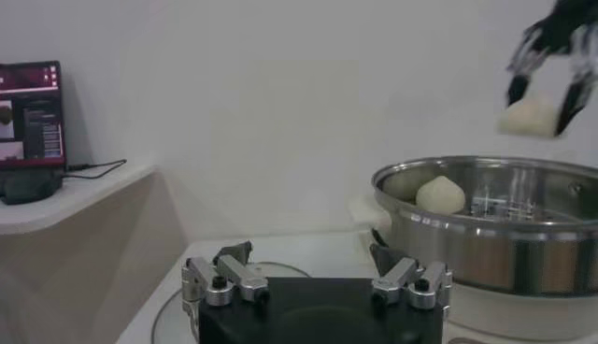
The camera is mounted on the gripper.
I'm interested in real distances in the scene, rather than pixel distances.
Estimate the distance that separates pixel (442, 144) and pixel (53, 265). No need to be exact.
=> Roughly 108cm.
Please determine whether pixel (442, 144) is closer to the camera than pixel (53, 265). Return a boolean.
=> true
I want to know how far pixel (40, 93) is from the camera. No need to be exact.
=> Maybe 69cm.
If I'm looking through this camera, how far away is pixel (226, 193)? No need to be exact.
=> The camera is 77cm from pixel (226, 193).
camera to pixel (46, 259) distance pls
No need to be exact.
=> Its depth is about 84cm.
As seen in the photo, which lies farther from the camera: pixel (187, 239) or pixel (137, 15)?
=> Pixel (187, 239) sits farther back.
